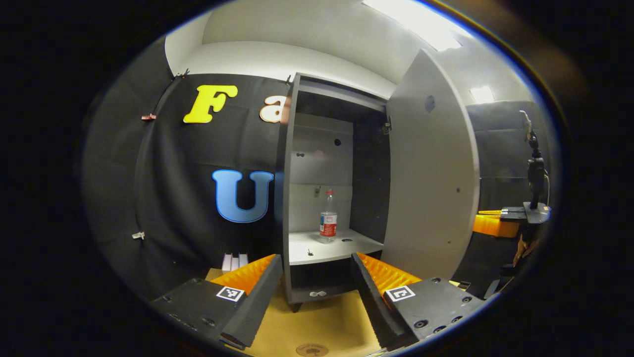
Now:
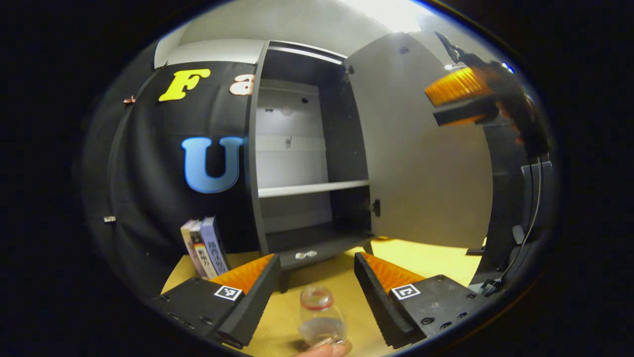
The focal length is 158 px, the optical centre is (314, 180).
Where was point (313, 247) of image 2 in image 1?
[325, 288]
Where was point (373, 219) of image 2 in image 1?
hidden
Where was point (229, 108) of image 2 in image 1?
[260, 138]
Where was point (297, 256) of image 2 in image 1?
[311, 294]
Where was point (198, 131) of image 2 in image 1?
[228, 163]
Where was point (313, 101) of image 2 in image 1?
[346, 143]
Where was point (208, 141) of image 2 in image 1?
[238, 174]
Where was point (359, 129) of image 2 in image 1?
[386, 195]
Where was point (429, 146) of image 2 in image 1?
[437, 241]
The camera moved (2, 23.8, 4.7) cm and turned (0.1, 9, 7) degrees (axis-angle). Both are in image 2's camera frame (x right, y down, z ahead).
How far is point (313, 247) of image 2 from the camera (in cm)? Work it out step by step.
Match in image 1: (325, 288)
Lens distortion: too large to triangulate
Depth ≈ 44.7 cm
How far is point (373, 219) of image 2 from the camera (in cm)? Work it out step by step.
Match in image 1: hidden, so can't triangulate
Depth ≈ 48.6 cm
